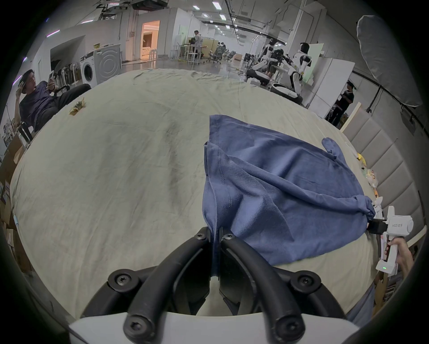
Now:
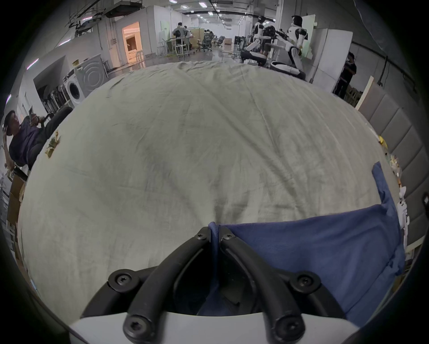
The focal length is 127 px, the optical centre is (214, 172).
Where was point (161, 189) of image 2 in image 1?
[177, 135]
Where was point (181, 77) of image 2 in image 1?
[193, 83]
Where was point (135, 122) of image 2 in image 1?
[160, 104]
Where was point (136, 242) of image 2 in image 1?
[156, 156]
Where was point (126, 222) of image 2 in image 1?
[151, 147]
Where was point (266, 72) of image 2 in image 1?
[258, 91]
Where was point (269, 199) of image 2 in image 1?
[237, 150]
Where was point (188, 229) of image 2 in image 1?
[189, 153]
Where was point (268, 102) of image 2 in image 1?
[250, 110]
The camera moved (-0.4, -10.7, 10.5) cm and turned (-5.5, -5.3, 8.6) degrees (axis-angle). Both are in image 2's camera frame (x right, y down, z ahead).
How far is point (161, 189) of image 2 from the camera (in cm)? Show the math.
In image 1: (177, 135)
Lens distortion: small
With the camera's turn undone = (177, 135) rotated by (5.5, 5.3, -8.6) degrees = (182, 128)
Parallax in y = 128 − 189 = -61 px
Pixels from centre = 128 − 172 = -44 px
Depth = (focal length × move down − pixels from centre × move ahead) ÷ parallax = (127 × (-10.7) − (-44) × 10.5) ÷ (-61) = (-1358.9 − (-462)) ÷ (-61) = -896.9 ÷ (-61) = 14.7 cm
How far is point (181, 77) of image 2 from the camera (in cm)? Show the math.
In image 1: (193, 83)
Lens distortion: too large to triangulate
Estimated depth ≈ 34.3 cm
